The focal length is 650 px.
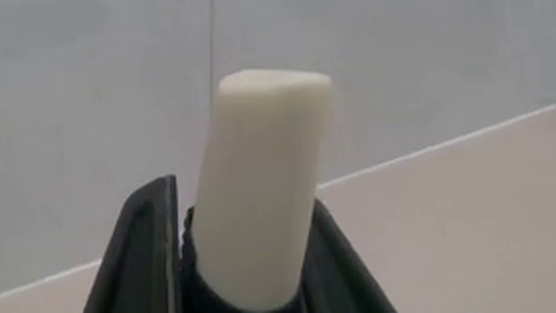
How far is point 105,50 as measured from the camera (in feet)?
1.762

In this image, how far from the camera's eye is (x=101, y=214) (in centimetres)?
61.2

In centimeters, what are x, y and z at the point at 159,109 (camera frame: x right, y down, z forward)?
(-11.3, -4.4, 60.2)

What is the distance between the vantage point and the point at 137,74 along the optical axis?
0.568m

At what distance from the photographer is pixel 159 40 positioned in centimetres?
56.7

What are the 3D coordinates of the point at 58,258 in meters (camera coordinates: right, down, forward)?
(-0.217, 0.098, 0.605)

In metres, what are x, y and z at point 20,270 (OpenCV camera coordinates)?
(-0.247, 0.107, 0.581)

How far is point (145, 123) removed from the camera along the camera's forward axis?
0.599m

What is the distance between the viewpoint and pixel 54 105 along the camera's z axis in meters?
0.527

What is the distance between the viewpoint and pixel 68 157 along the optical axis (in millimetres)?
560

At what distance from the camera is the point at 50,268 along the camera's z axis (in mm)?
604

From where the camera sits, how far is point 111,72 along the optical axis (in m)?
0.550
